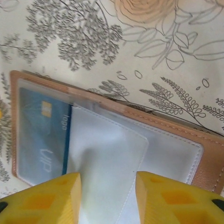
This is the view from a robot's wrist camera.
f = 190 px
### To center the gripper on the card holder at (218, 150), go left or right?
right

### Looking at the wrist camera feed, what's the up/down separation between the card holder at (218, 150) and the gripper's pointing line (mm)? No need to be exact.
up by 14 millimetres

